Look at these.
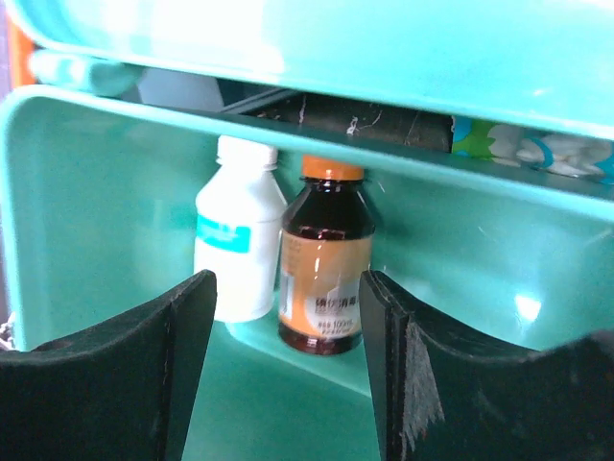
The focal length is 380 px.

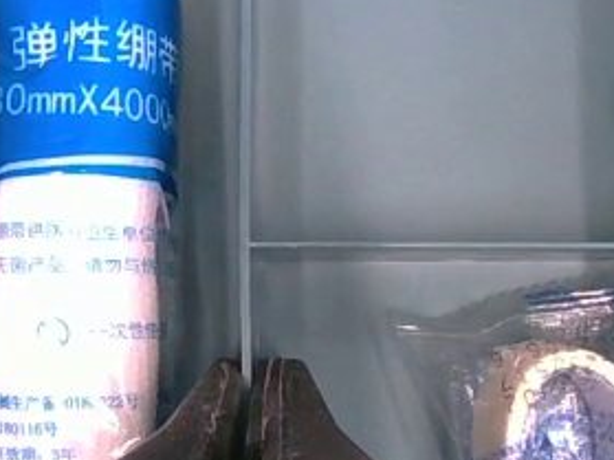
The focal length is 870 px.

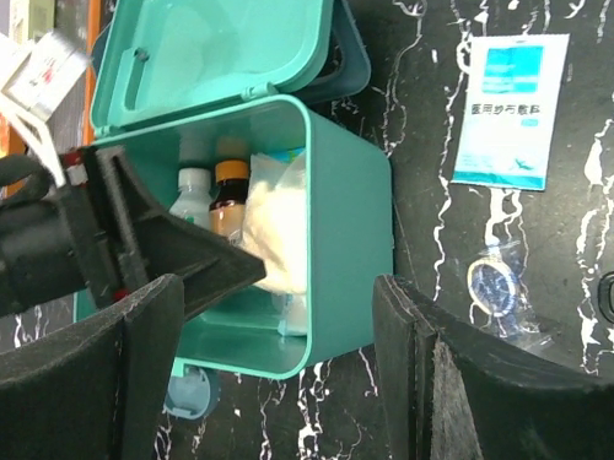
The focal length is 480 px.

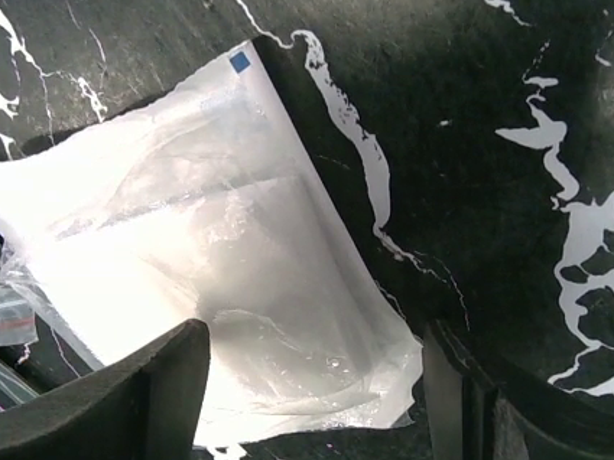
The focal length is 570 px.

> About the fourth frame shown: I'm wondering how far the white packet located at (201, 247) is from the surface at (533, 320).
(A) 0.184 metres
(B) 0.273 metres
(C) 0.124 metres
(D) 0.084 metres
D
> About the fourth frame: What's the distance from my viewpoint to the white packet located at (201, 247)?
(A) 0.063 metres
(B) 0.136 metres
B
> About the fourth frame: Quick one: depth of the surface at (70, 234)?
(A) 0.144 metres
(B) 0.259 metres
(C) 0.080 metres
A
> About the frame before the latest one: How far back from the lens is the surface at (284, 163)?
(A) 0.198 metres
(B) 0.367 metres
B
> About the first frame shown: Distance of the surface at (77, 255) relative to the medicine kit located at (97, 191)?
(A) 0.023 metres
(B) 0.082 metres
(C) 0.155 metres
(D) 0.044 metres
A
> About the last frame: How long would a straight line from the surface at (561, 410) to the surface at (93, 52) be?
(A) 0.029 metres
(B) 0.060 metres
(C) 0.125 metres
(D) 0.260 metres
C
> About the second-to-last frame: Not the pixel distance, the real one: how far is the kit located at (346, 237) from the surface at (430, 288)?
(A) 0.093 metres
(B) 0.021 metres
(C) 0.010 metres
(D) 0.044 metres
A
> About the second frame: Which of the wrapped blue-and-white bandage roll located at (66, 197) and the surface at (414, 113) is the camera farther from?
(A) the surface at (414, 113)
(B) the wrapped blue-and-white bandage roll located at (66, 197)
A
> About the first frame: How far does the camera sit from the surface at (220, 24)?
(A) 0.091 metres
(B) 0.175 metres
A
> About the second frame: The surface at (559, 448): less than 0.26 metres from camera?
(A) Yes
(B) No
A
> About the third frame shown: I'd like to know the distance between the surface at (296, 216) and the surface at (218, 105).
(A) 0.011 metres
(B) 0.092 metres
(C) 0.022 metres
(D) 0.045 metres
B
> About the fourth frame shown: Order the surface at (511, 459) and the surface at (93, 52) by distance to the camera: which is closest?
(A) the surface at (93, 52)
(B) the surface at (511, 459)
B
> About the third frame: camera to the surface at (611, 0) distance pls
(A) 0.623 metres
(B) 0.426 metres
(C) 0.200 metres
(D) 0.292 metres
D
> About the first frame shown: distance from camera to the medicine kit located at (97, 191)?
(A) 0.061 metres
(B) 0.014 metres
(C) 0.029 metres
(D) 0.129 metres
D
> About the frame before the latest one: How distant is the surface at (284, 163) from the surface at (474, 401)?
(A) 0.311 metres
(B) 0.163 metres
A
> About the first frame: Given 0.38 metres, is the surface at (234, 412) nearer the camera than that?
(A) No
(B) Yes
B
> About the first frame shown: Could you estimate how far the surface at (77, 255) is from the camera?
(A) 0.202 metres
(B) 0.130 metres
B
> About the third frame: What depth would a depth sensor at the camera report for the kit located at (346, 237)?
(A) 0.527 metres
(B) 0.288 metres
B
